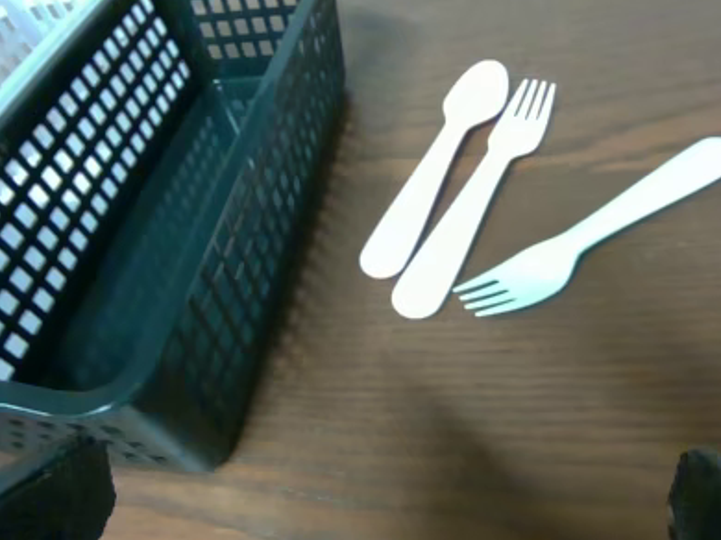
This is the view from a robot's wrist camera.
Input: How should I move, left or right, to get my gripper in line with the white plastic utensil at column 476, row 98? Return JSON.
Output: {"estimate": "right"}
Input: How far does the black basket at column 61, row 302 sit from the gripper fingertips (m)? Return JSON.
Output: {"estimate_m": 0.252}
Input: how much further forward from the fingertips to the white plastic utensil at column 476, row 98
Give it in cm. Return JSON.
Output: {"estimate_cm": 28.3}
